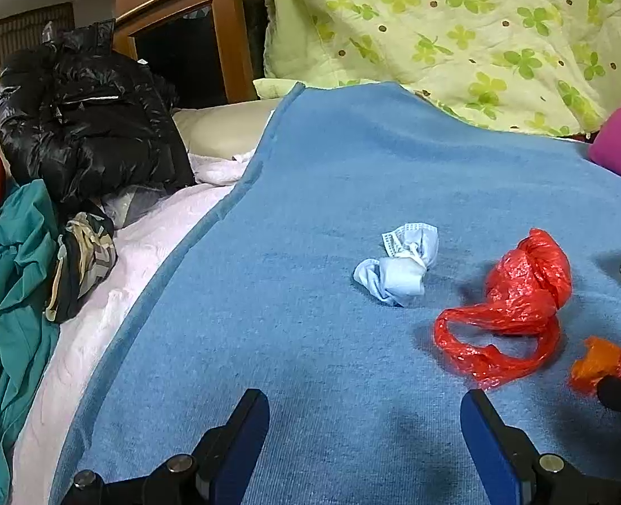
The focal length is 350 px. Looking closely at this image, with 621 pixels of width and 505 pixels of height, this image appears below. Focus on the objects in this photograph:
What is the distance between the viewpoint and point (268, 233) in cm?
35.2

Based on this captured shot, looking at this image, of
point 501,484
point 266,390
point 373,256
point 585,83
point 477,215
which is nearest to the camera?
point 501,484

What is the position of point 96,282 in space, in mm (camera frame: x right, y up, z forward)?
(-262, -25, 361)

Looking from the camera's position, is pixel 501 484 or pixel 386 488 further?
pixel 386 488

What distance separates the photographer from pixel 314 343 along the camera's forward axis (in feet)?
0.72

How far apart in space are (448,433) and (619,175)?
0.52 m

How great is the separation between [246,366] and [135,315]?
0.13 m

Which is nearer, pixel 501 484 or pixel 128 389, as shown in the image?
pixel 501 484

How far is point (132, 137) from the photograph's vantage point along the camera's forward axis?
48.8cm

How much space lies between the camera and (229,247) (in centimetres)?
34.3

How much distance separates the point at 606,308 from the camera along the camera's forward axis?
190 millimetres

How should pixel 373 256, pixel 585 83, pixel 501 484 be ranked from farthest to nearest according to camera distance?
pixel 585 83, pixel 373 256, pixel 501 484

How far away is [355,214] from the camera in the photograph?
35.3cm

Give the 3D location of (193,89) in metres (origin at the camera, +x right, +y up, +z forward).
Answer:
(-0.335, 0.457, 0.846)

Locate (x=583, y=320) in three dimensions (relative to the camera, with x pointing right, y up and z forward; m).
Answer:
(0.195, -0.042, 0.188)

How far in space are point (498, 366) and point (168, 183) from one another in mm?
530

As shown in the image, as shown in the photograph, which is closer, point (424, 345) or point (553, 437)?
point (553, 437)

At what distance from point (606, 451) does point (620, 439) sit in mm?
15

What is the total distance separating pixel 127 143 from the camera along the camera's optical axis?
0.47m

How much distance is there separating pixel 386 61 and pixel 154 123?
1.734ft

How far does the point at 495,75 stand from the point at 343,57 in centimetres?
40.0

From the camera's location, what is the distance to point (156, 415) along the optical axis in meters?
0.19

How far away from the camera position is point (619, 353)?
0.444 ft
